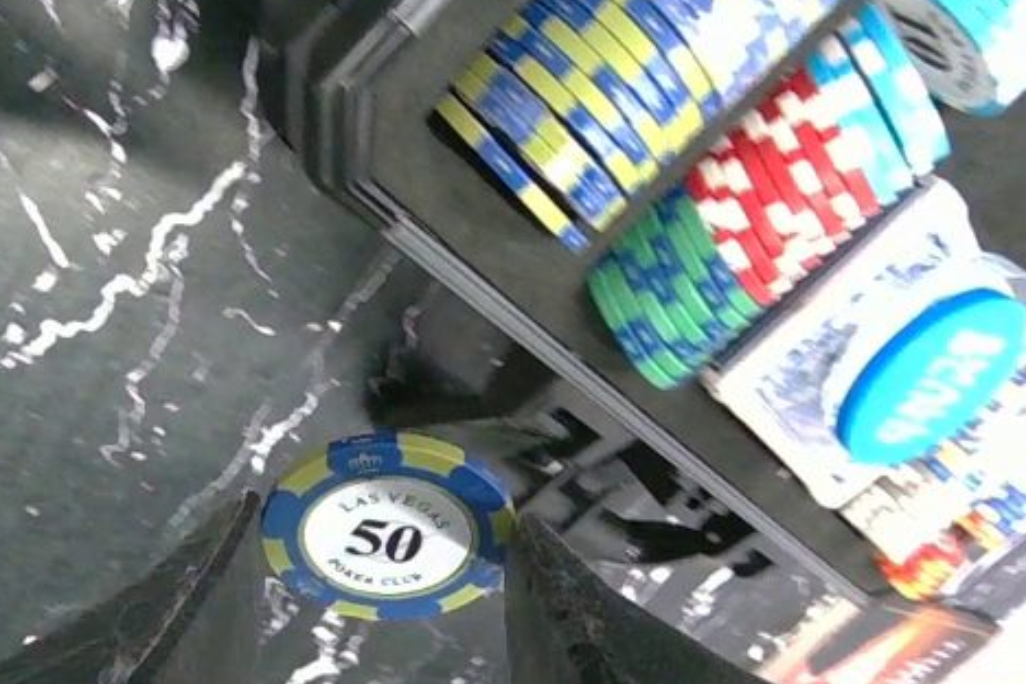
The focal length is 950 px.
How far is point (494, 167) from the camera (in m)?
0.146
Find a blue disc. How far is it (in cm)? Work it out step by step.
Position in the image: (943, 362)
Opposite edges: (849, 451), (1018, 301)
Span in pixels = √((1018 - 849)² + (451 - 301)²) = 226 px
True span ≈ 4.8 cm
Distance from the camera = focal length · true span / span in pixels = 950 · 4.8 / 226 = 20.2 cm
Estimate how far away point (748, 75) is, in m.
0.146
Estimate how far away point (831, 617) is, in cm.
48.1
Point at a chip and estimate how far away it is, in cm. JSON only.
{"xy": [389, 516], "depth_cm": 14.4}
